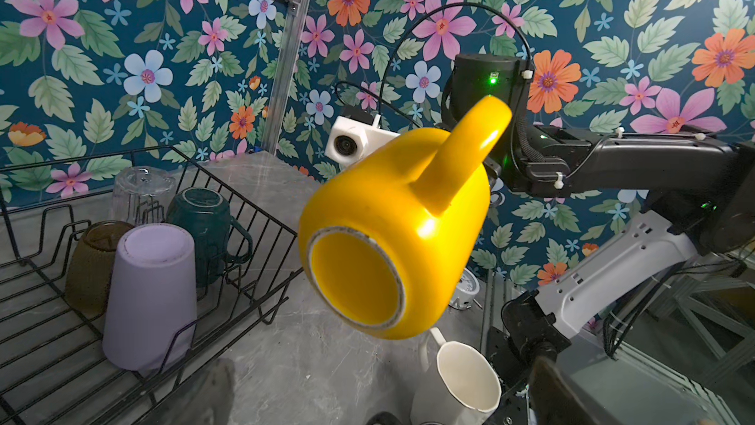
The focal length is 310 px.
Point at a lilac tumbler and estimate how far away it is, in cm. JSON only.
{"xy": [151, 297], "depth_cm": 28.9}
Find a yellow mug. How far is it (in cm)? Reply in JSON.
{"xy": [393, 219], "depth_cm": 12.4}
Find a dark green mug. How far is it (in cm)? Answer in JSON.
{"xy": [197, 211], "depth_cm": 38.3}
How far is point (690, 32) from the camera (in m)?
0.55
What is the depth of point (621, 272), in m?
0.38
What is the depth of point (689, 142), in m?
0.31
